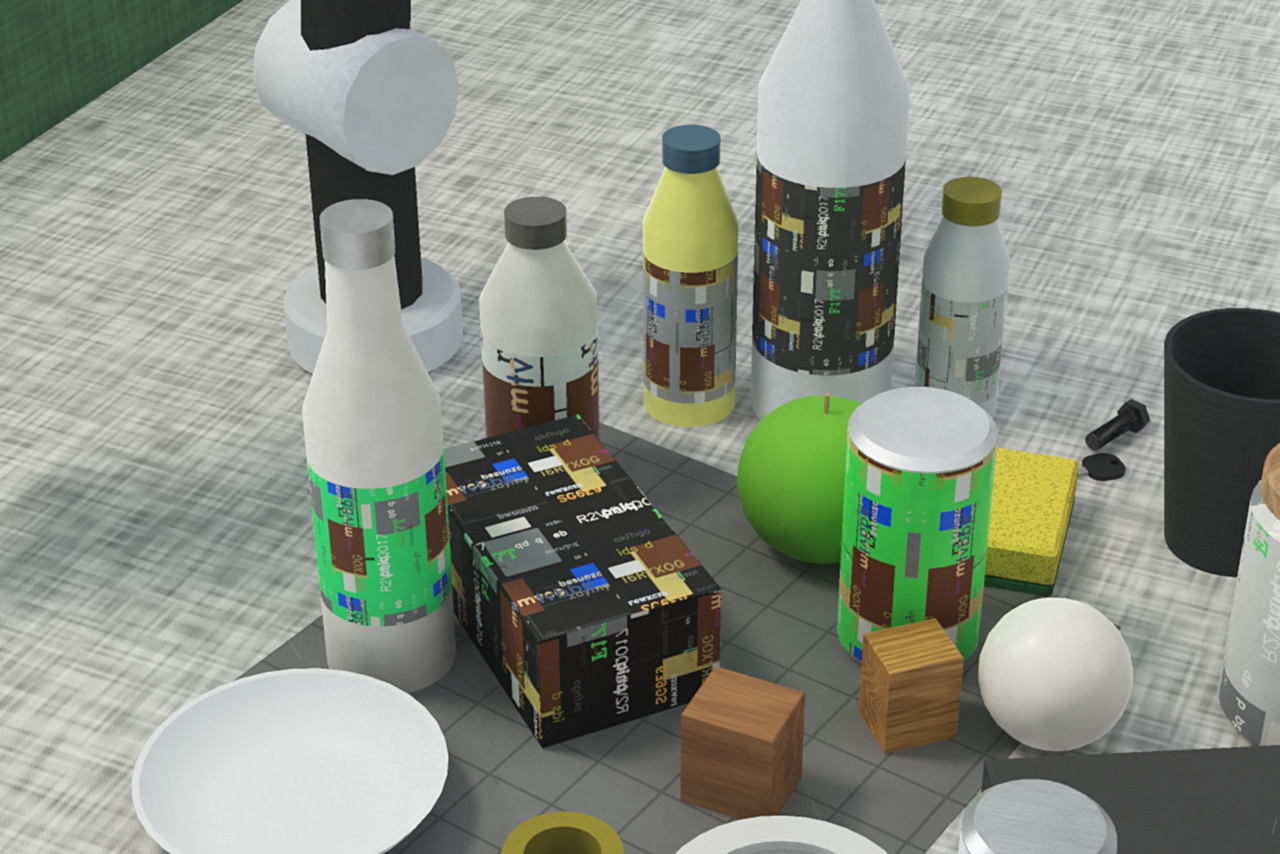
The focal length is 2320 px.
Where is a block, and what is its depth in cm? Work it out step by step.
Location: (741, 745)
Opposite edges: (722, 813), (760, 680)
Span in the image = sqrt((760 - 722)^2 + (813 - 680)^2) = 138 px
Actual span: about 5.9 cm
Distance = focal length * actual span / span in the image = 2320 * 5.9 / 138 = 99.2 cm
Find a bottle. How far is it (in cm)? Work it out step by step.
Location: (690, 284)
Opposite edges: (691, 125), (691, 426)
Span in the image = 426 - 125 = 301 px
Actual span: about 16.5 cm
Distance = focal length * actual span / span in the image = 2320 * 16.5 / 301 = 127.2 cm
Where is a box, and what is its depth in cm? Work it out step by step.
Location: (574, 582)
Opposite edges: (470, 638), (659, 515)
Span in the image = sqrt((659 - 470)^2 + (638 - 515)^2) = 225 px
Actual span: about 10.6 cm
Distance = focal length * actual span / span in the image = 2320 * 10.6 / 225 = 109.3 cm
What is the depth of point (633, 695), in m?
1.036
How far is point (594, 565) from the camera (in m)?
1.040
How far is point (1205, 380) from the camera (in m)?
1.146
